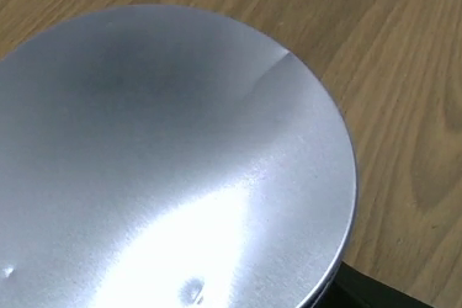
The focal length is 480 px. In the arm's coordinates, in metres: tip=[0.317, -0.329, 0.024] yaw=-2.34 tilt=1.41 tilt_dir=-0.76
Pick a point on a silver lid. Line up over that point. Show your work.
Silver lid: at (148, 168)
Going straight down, the gripper lands at: (157, 246)
Error right in the image ≈ 0.003 m
Error up in the image ≈ -0.011 m (as if seen from straight overhead; perspective puts the point's pixel above the landing spot)
Image right, in the arm's axes = (cos(yaw), sin(yaw)) = (cos(-2.34), sin(-2.34)) = (-0.696, -0.718)
Image up, in the arm's axes = (-sin(yaw), cos(yaw)) = (0.718, -0.696)
Move = error right * image right + error up * image up = 0.003 * (-0.696, -0.718) + (-0.011) * (0.718, -0.696) = (-0.010, 0.006) m
Goal = tip + move = (0.317, -0.329) + (-0.010, 0.006) = (0.307, -0.323) m
Length of the move = sqrt((-0.010)^2 + 0.006^2) = 0.012 m
Lined up already (within 0.02 m)? 0.012 < 0.02, so yes
